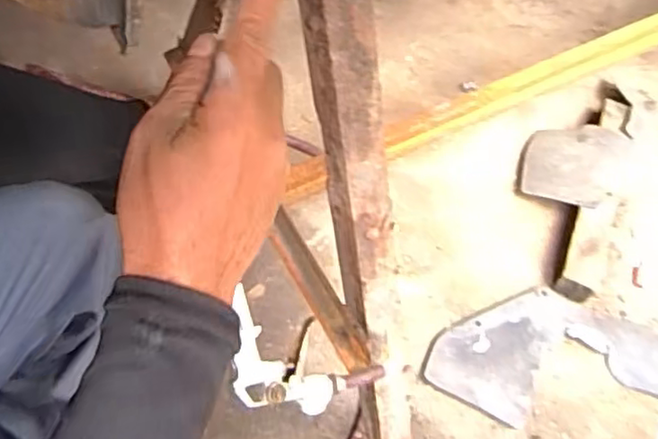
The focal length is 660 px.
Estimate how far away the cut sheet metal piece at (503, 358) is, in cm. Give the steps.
Endpoints: (547, 288), (494, 419)
Physical size: about 18.0 cm
Size in pixels = sqrt((547 - 494)^2 + (419 - 288)^2) = 141 px
Distance from the camera = focal length * physical size / size in pixels = 660 * 18.0 / 141 = 84.3 cm
